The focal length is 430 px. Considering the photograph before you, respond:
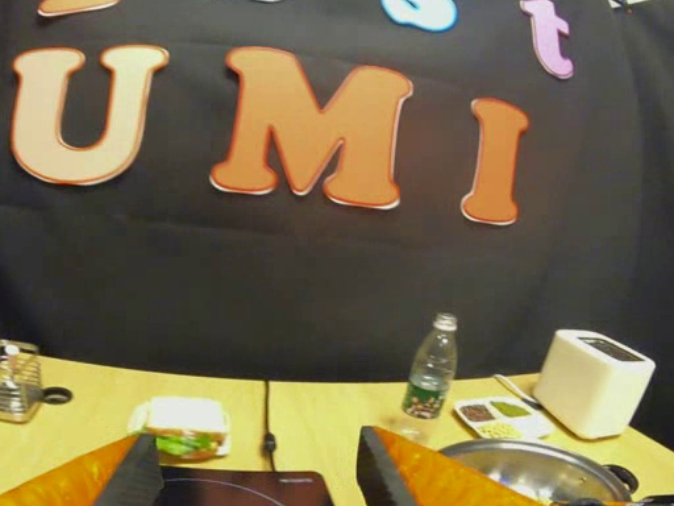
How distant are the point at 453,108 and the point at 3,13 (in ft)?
3.250

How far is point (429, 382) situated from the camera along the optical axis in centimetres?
54.9

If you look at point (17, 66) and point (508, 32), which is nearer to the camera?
point (17, 66)

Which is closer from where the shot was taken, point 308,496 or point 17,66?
point 308,496

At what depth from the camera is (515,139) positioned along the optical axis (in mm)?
866

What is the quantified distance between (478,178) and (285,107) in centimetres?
43.0

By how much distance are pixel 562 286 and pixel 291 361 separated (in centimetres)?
70.2

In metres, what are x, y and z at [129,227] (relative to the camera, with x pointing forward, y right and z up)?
(0.678, -0.364, 0.053)

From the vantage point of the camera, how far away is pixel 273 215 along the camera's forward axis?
742 mm

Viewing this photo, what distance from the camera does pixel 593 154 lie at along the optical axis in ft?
3.086

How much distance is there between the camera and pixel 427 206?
82.2 cm

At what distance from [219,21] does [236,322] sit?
0.655 m

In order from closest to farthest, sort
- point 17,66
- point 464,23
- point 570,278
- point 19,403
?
point 19,403, point 17,66, point 464,23, point 570,278

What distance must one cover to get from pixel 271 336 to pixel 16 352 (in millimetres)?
460

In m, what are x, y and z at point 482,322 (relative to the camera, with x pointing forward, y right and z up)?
(0.904, 0.334, -0.173)

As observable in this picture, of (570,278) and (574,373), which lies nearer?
(574,373)

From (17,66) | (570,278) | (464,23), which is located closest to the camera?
(17,66)

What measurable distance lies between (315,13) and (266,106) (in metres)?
0.256

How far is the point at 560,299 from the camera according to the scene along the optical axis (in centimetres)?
96.6

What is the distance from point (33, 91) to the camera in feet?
1.934

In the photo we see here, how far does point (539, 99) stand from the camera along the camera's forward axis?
2.874 feet

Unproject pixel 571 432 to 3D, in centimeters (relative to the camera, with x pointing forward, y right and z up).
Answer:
(59.9, 43.7, -34.8)

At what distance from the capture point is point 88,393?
52.6 cm
